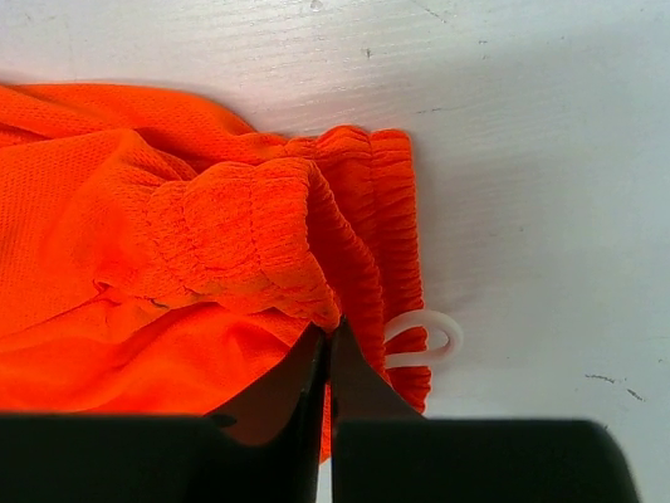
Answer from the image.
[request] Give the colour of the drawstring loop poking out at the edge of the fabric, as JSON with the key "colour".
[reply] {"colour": "white"}
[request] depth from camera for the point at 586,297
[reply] 21.9 cm.
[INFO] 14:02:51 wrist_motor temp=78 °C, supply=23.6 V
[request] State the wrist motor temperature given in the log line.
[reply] 78 °C
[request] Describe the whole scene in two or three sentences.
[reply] A bright orange garment with a gathered elastic band lies crumpled on a white, slightly scuffed surface. A white cord loop sticks out from its edge. The dark jaws of a gripper reach in from the bottom and appear to be pinching the fabric.
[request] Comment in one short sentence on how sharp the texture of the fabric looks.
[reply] The fabric is in fairly good focus, with its weave and gathered ridges visible.
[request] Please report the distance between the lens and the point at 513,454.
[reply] 3.1 cm.
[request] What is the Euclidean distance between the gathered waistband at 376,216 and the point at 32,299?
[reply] 13.7 cm.
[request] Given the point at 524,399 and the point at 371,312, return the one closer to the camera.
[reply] The point at 371,312.
